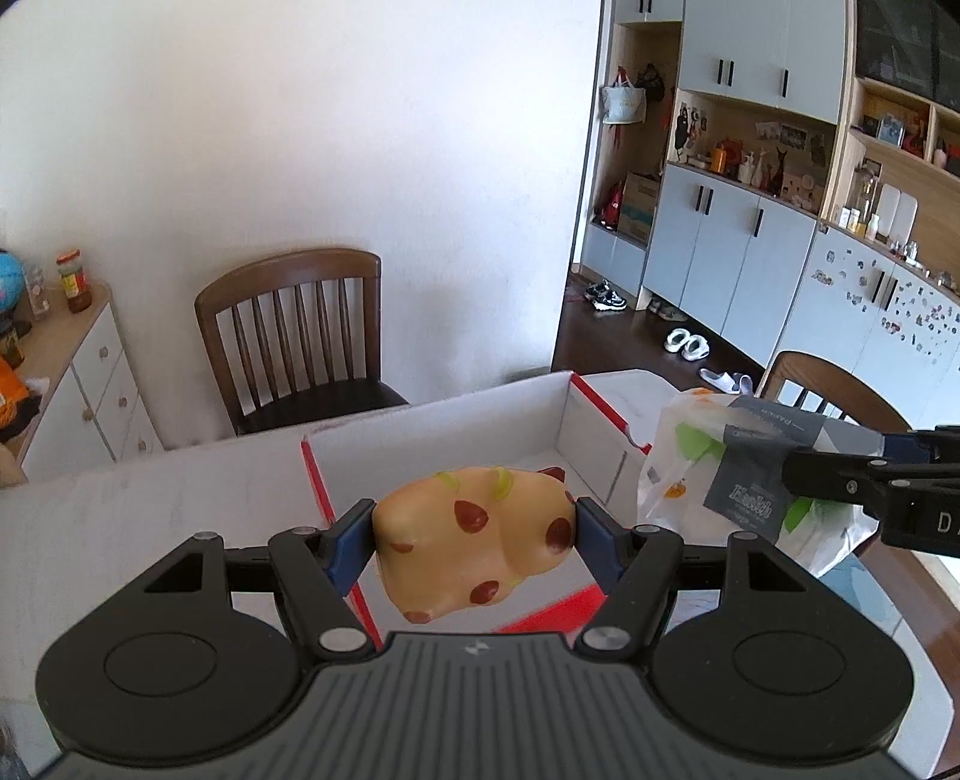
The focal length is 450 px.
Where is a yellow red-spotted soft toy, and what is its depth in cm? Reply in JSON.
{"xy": [461, 537], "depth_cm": 12.6}
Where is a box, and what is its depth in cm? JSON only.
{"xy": [641, 193], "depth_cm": 238.6}
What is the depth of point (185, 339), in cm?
95.5
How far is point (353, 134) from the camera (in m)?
0.86
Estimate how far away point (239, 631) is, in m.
0.06
